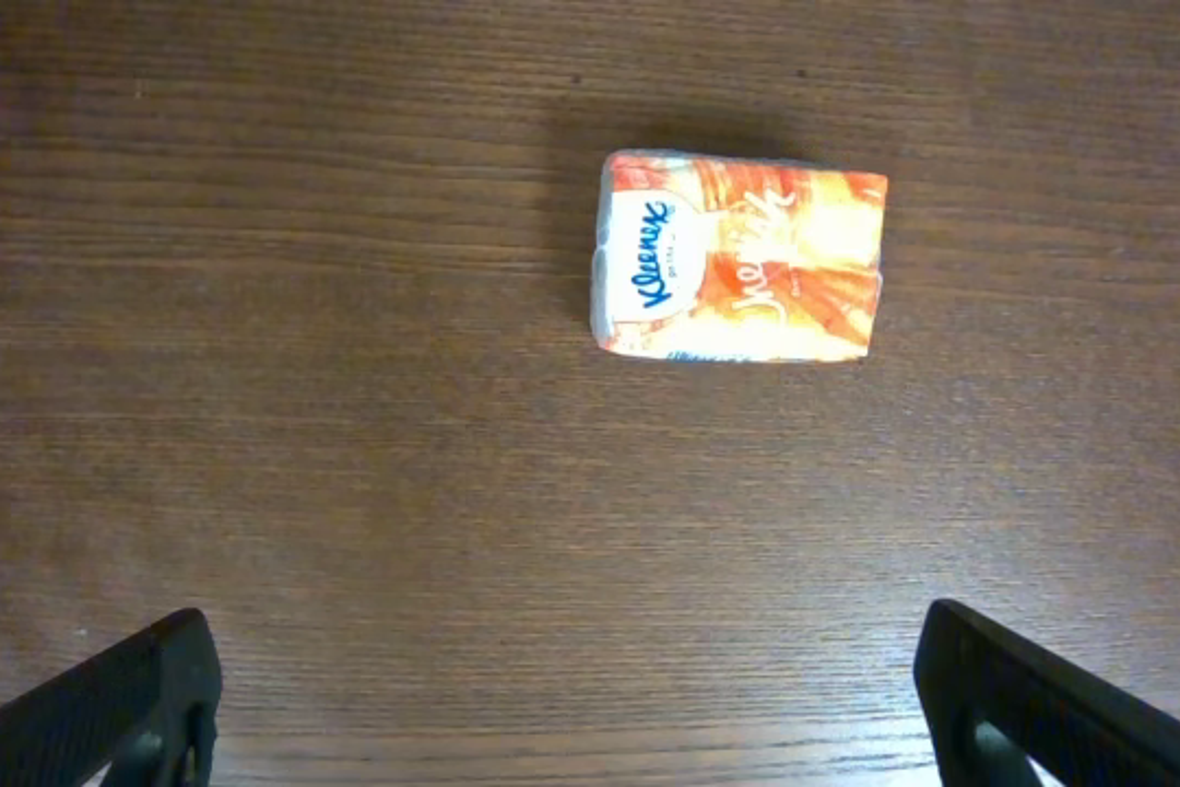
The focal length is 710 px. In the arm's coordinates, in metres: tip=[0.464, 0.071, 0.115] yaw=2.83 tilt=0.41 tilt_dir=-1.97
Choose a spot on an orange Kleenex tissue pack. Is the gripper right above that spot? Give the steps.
Orange Kleenex tissue pack: pixel (737, 254)
Going straight down, the gripper lands at: (553, 485)
Error right in the picture ≈ 0.048 m
Error up in the picture ≈ 0.067 m
Picture right, in the arm's axes = (cos(yaw), sin(yaw)) = (cos(2.83), sin(2.83)) = (-0.952, 0.307)
Picture up, in the arm's axes = (-sin(yaw), cos(yaw)) = (-0.307, -0.952)
Move = error right · picture right + error up · picture up = 0.048 · (-0.952, 0.307) + 0.067 · (-0.307, -0.952) = (-0.066, -0.049) m
Target = tip + move = (0.464, 0.071) + (-0.066, -0.049) = (0.398, 0.022) m
Distance to move = √((-0.066)² + (-0.049)²) = 0.082 m
Lined up (within 0.02 m)? 0.082 ≥ 0.02, so no
